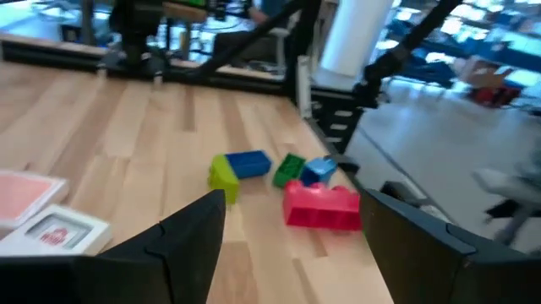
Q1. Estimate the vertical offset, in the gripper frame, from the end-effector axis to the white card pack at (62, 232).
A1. Down: 3.4 in.

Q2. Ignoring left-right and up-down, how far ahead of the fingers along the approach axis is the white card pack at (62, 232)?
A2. Approx. 3.8 in.

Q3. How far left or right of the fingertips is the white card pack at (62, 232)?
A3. Left: 7.4 in.

